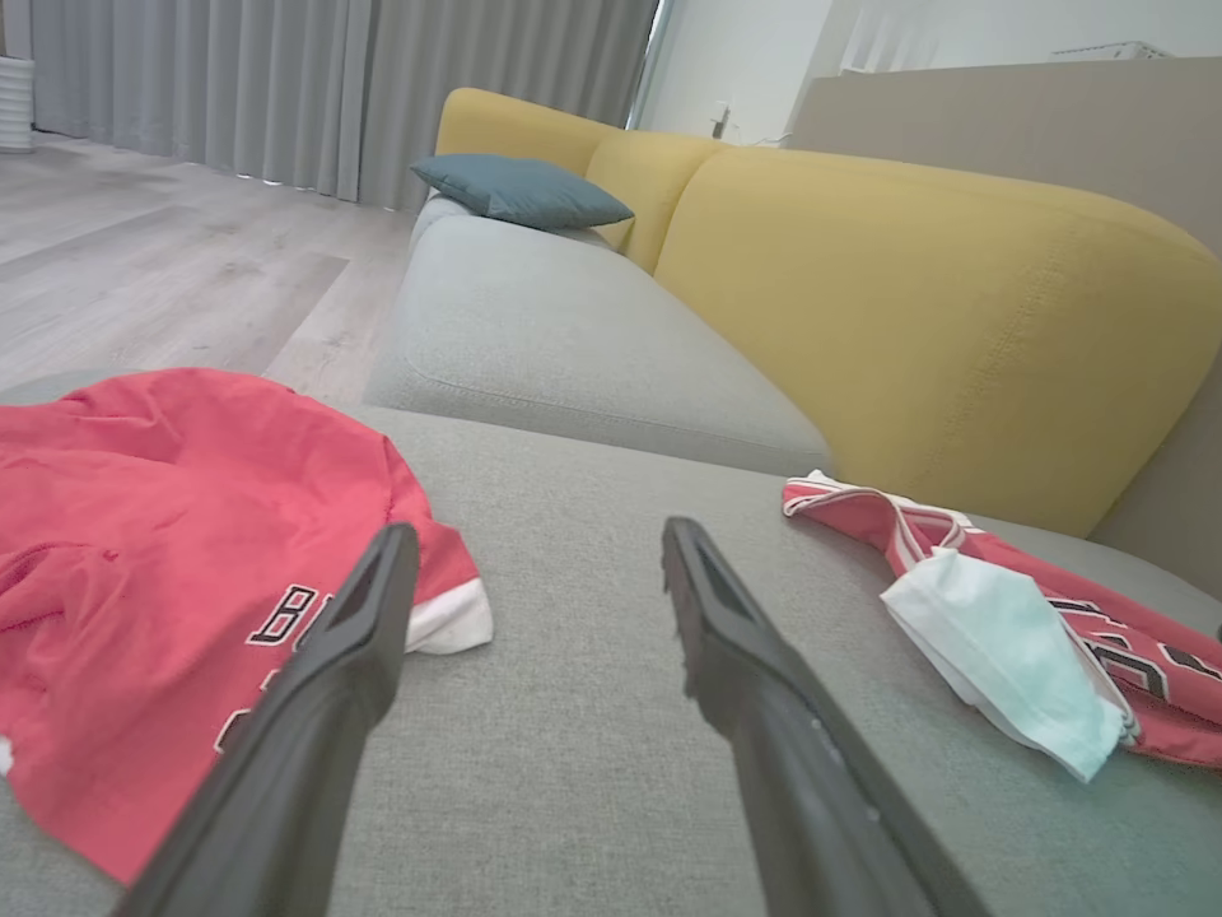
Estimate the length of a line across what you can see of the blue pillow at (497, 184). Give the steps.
Actual size ≈ 64.3 cm
Edges: (413, 165), (632, 216)
Apparent size = sqrt((632 - 413)^2 + (216 - 165)^2) = 225 px
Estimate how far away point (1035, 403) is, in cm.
64.7
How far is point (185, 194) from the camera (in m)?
2.568
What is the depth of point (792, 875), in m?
0.061
